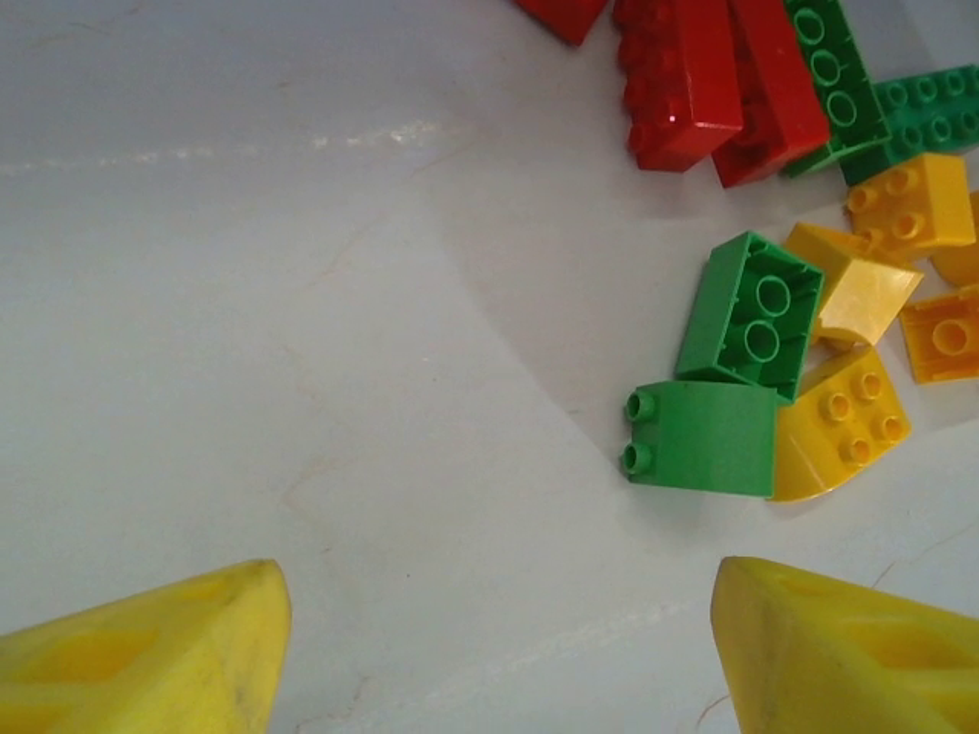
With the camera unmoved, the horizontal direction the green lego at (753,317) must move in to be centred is left.
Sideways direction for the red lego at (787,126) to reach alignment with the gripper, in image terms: left.
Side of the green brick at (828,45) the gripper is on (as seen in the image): left
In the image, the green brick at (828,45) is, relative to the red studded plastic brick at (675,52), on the right.
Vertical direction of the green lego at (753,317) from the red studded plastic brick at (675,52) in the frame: down
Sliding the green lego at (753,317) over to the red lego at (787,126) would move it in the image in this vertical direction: up.
